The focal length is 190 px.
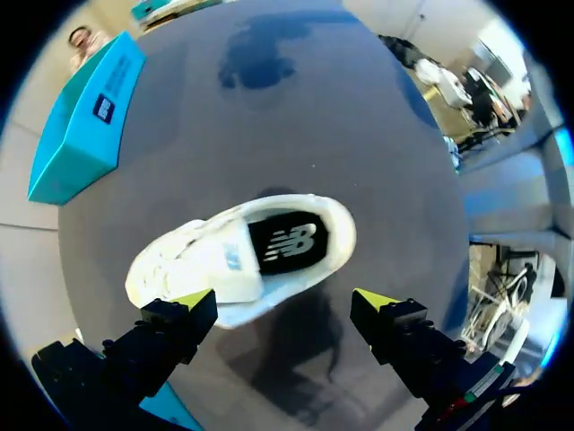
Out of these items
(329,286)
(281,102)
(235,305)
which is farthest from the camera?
(281,102)

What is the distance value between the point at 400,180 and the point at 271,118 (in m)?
0.22

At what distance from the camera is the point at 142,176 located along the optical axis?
0.787ft

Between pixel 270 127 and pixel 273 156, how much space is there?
0.161 ft

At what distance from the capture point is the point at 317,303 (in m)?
0.23

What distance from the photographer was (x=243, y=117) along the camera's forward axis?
25.2 cm

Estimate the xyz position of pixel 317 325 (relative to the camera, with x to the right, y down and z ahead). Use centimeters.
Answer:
(4.5, 14.5, 23.1)

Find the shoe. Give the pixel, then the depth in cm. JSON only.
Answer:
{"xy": [239, 261], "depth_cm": 14.5}

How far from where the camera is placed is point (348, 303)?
0.23m

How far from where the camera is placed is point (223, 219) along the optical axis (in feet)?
0.50

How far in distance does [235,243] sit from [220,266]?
0.91 inches

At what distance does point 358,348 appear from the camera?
0.23m

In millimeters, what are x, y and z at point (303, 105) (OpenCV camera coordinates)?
(29, -179, 257)

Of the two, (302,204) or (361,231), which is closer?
(302,204)

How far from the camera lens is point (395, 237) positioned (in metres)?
0.24

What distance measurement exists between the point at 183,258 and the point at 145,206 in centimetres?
15.7

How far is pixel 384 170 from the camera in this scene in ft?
0.83

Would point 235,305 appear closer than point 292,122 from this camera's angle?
Yes
